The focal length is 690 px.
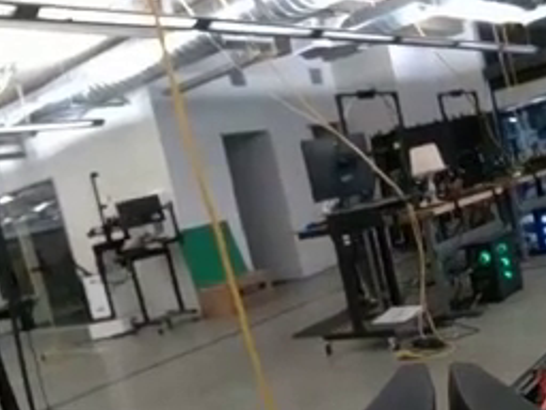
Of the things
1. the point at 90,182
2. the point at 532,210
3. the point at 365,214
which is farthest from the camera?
the point at 90,182

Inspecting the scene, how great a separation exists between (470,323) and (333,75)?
2.583 meters

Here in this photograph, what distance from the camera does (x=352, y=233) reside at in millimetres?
4825

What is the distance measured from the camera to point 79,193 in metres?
6.128

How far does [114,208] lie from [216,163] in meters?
0.955

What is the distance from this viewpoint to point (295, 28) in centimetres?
577.7

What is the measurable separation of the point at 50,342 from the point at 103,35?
2603 mm

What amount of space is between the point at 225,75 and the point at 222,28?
0.482 metres

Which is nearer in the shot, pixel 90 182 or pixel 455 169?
pixel 455 169

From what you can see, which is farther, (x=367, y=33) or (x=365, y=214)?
(x=367, y=33)

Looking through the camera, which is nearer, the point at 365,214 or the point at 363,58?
the point at 365,214

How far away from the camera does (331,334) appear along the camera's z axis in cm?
483.3

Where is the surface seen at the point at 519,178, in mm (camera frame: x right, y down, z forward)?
(1883, -210, 5123)

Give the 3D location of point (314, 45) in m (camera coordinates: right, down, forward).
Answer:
(0.367, -1.329, 5.950)

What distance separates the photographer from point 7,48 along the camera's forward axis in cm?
568.9

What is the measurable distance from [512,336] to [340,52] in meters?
2.981

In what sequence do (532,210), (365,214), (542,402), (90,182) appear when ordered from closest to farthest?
(542,402), (365,214), (532,210), (90,182)

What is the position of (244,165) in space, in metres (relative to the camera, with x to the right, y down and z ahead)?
(-0.237, -0.343, 6.307)

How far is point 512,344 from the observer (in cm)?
376.7

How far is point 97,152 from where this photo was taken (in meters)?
6.156

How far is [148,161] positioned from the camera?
20.395ft

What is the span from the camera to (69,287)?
617.9cm

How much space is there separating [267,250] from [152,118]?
151.0 centimetres
